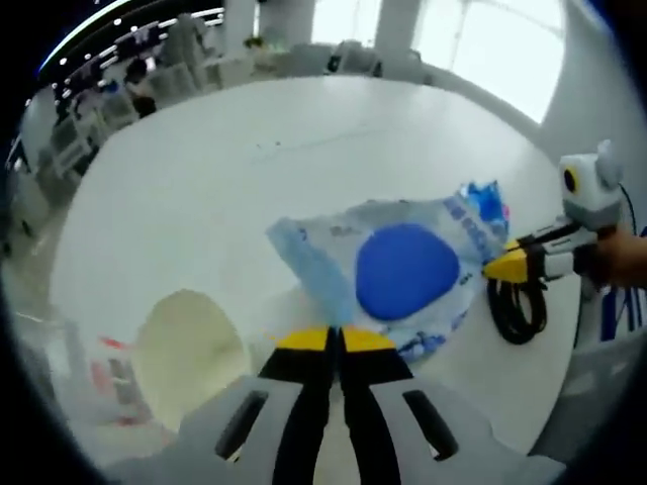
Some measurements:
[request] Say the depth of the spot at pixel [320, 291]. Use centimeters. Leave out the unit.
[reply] 12.9
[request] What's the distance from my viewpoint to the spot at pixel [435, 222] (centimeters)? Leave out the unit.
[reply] 19.8
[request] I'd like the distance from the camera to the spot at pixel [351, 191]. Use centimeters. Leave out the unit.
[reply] 27.1
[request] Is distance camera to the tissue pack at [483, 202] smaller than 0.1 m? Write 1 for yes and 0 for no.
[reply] 0
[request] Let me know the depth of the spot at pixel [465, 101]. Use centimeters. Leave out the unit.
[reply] 115.9
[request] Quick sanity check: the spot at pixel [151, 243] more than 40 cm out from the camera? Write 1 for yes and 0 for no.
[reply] 0
